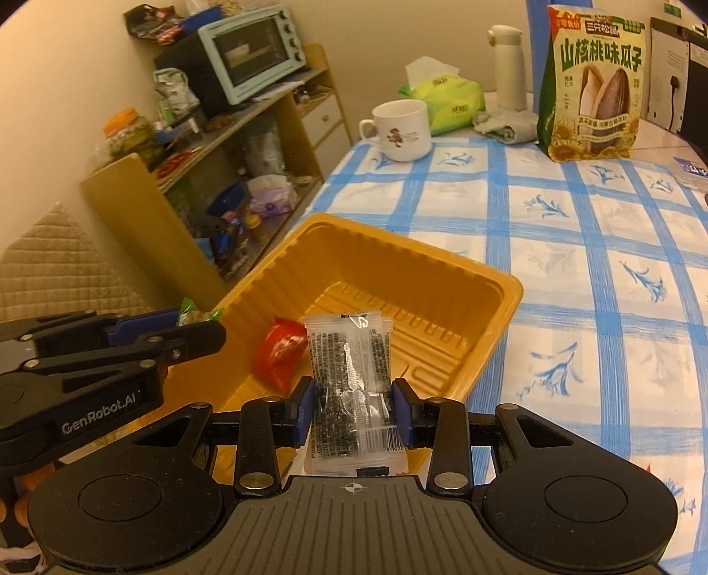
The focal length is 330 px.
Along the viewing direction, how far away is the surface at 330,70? It's 106 cm away.
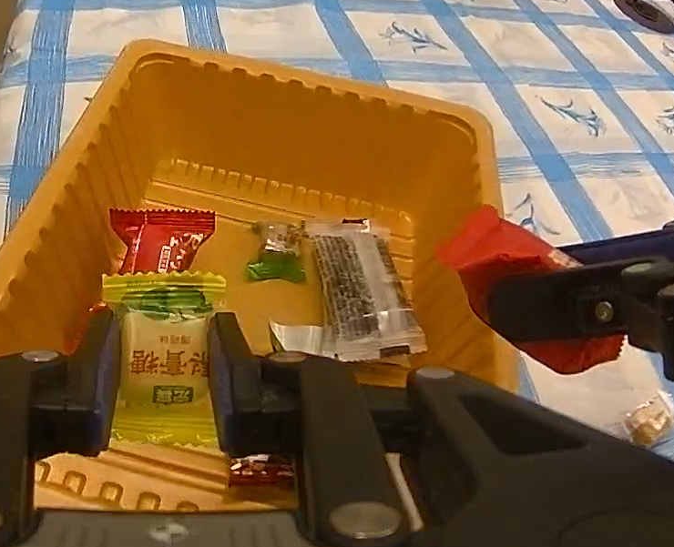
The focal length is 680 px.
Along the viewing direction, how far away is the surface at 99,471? It's 26 cm away.
